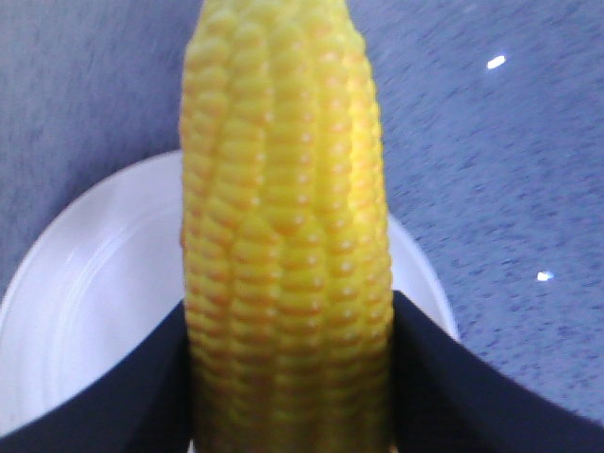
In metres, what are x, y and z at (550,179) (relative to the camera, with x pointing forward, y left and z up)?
(0.240, -0.125, 0.024)

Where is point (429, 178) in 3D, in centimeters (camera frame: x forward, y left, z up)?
(24.0, -6.5, 2.5)

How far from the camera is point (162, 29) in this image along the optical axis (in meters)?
0.247

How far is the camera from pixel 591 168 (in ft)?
0.790

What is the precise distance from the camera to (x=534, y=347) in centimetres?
23.0

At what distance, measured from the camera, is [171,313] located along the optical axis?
0.104 m

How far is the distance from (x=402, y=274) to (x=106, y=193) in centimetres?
13.9

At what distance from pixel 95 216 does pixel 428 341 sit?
0.172m

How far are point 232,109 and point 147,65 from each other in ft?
0.605

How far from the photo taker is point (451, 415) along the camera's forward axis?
0.071 m

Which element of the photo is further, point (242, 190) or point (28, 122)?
point (28, 122)

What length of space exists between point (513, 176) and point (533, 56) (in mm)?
66

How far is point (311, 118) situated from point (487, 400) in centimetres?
5.4

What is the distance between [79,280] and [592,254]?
0.247m

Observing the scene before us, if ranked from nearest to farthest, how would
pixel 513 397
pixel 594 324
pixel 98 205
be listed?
1. pixel 513 397
2. pixel 98 205
3. pixel 594 324

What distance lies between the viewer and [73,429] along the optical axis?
65 mm

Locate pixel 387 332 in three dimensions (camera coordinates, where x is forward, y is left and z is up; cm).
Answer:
(9.6, -1.7, -2.2)

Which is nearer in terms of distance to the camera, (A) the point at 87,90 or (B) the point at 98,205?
(B) the point at 98,205

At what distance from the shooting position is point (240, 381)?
0.297 ft

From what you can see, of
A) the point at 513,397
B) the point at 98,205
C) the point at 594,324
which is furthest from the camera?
the point at 594,324

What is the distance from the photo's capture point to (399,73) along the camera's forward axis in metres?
0.246

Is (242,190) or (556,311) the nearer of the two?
(242,190)

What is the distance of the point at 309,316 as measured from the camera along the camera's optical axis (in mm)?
88
